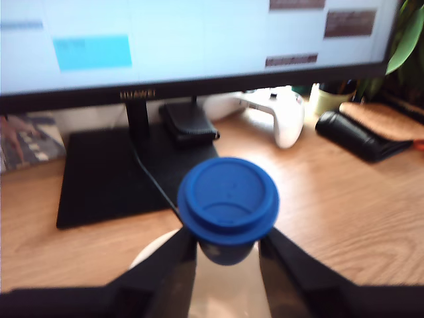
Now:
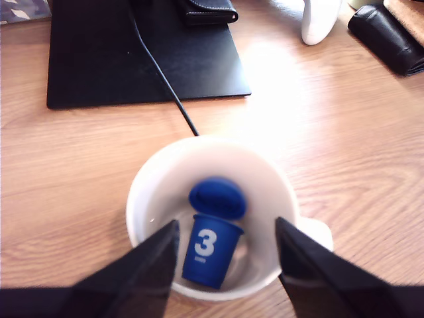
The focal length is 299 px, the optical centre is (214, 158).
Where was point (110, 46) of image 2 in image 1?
[114, 171]
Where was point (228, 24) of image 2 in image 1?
[213, 141]
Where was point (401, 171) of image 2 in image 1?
[391, 248]
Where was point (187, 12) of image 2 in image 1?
[178, 138]
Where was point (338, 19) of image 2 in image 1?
[304, 126]
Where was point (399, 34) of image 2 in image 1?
[359, 130]
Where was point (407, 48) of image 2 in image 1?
[369, 139]
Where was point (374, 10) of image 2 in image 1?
[334, 115]
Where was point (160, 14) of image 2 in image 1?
[156, 141]
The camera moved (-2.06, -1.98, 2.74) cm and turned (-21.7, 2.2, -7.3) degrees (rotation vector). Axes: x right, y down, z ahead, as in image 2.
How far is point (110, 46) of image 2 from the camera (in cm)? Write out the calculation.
In image 1: (114, 171)
Lens distortion: small
Without the rotation = (114, 171) rotated by (21.7, -2.2, 7.3) degrees = (100, 38)
Disparity in x = 100 − 110 = -10 px
Pixels from centre = 100 − 214 = -114 px
Depth = (focal length × move right − pixels from centre × move ahead) / disparity = (299 × (-2.06) − (-114) × 2.74) / (-10) = (-615.94 − (-312.36)) / (-10) = -303.58 / (-10) = 30.4 cm
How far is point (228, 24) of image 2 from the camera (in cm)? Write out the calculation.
In image 1: (213, 141)
Lens distortion: small
Without the rotation = (213, 141) rotated by (21.7, -2.2, 7.3) degrees = (211, 18)
Disparity in x = 211 − 228 = -17 px
Pixels from centre = 211 − 214 = -3 px
Depth = (focal length × move right − pixels from centre × move ahead) / disparity = (299 × (-2.06) − (-3) × 2.74) / (-17) = (-615.94 − (-8.22)) / (-17) = -607.72 / (-17) = 35.7 cm
